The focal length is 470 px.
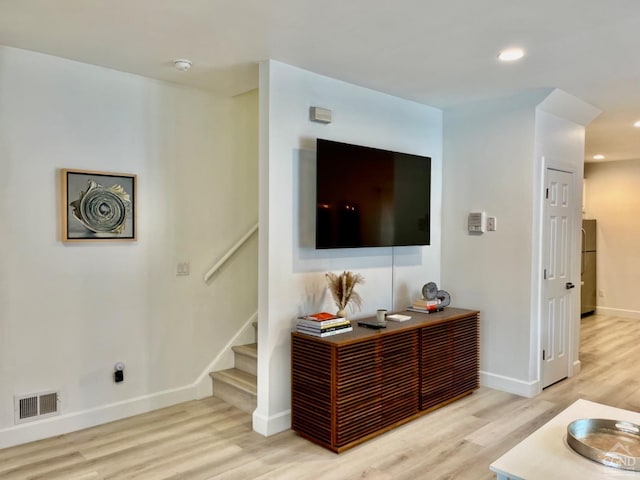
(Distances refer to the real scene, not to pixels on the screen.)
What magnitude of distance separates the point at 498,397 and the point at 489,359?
1.25 ft

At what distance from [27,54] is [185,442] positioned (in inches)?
109

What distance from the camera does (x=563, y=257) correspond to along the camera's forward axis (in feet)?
14.5

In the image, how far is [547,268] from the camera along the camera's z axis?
4176 millimetres

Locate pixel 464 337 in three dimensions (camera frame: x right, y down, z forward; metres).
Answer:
(1.23, 0.83, 3.96)

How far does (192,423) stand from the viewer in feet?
11.2

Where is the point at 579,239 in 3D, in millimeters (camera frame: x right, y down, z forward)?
(2598, -5, 4676)

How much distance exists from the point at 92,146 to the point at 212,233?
3.81ft

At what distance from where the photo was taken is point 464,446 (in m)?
3.07

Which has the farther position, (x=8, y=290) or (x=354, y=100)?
(x=354, y=100)

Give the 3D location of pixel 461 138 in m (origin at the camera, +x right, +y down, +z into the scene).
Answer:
(1.35, -0.97, 4.44)

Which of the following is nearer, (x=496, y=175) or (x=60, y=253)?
(x=60, y=253)

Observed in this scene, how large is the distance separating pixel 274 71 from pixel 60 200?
5.62 ft

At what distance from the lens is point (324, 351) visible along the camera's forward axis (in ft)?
9.89

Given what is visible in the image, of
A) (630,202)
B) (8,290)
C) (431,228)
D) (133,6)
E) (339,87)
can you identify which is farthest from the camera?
(630,202)

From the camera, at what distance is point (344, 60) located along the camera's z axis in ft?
10.5

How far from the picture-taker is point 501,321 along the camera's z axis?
4.18 m

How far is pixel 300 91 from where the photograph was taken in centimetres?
338

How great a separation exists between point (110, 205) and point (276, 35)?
5.64 ft

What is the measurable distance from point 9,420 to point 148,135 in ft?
7.15

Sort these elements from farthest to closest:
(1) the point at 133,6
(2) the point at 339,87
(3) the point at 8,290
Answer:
(2) the point at 339,87 → (3) the point at 8,290 → (1) the point at 133,6

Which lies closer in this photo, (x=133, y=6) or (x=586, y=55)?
(x=133, y=6)

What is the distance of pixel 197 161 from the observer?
392 centimetres
